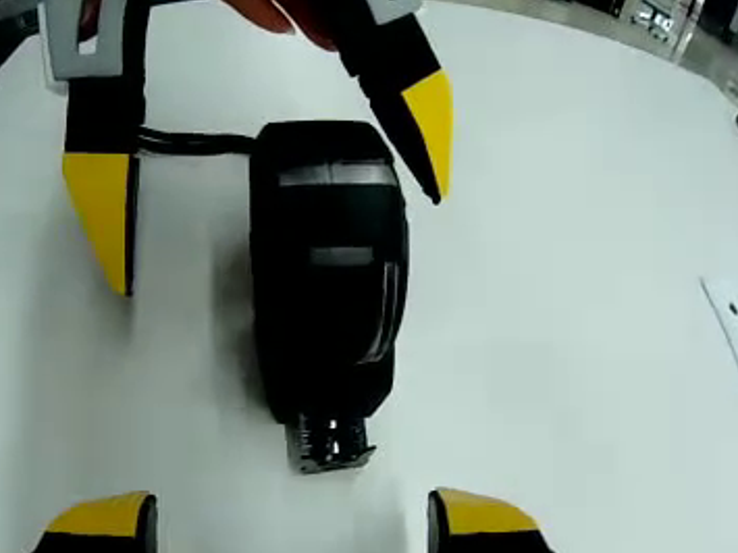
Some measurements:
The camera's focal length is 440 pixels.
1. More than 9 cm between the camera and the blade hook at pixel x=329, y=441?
Yes.
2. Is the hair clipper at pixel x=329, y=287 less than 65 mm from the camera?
No.
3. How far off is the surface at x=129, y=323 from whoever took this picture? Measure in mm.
168
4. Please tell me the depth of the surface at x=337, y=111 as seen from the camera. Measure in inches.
11.2
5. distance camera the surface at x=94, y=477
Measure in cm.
12.8
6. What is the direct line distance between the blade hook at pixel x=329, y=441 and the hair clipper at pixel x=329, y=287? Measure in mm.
57
